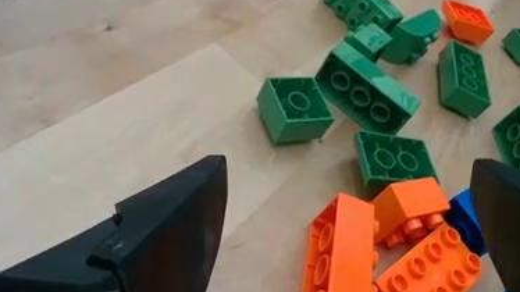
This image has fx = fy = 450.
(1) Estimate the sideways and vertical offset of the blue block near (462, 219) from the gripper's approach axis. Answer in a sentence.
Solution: The in-plane displacement from the gripper axis to the blue block near (462, 219) amounts to 2.9 inches to the right and 3.4 inches down.
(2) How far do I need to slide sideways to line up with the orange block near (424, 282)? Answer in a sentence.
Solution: The TCP must translate sideways to align with the orange block near (424, 282), by 1.8 inches to the right.
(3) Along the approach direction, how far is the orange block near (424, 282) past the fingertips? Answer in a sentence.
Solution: To be level with the orange block near (424, 282), the gripper must still advance 3.0 inches.
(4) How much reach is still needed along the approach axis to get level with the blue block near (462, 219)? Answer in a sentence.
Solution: To be level with the blue block near (462, 219), the gripper must still advance 4.5 inches.
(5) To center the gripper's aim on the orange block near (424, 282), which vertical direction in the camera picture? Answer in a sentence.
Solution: For pointing at the orange block near (424, 282), the required shift in the wrist image is down.
